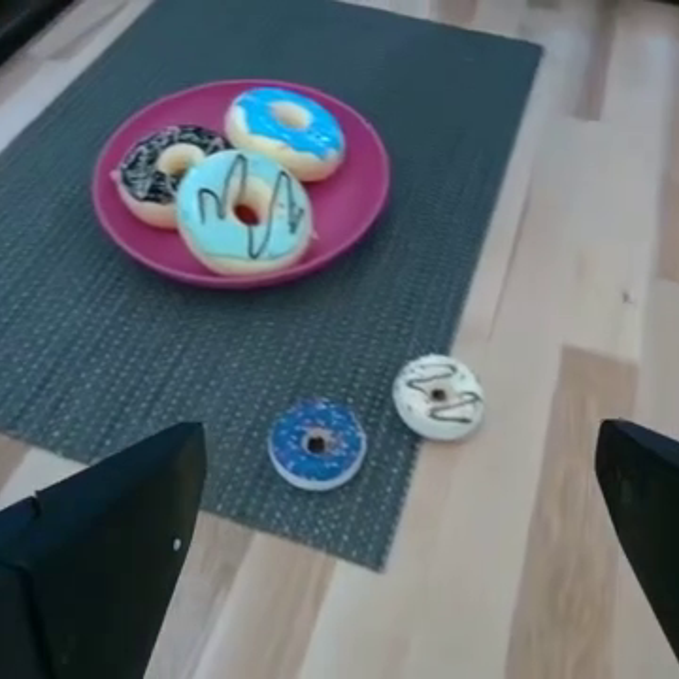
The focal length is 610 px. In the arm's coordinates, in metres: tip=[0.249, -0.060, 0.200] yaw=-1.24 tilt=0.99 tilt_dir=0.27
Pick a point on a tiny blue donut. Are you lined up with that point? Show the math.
Tiny blue donut: at (314, 444)
Spot straight below the gripper: (336, 659)
Gap right in the picture ≈ -0.014 m
Gap up in the picture ≈ 0.100 m
Picture right, in the arm's axes = (cos(yaw), sin(yaw)) = (cos(-1.24), sin(-1.24)) = (0.325, -0.946)
Picture up, in the arm's axes = (-sin(yaw), cos(yaw)) = (0.946, 0.325)
Move = gap right × picture right + gap up × picture up = -0.014 × (0.325, -0.946) + 0.100 × (0.946, 0.325) = (0.090, 0.046) m
Target = tip + move = (0.249, -0.060) + (0.090, 0.046) = (0.339, -0.014) m
Length of the move = √(0.090² + 0.046²) = 0.101 m
Lined up (within 0.02 m)? 0.101 ≥ 0.02, so no
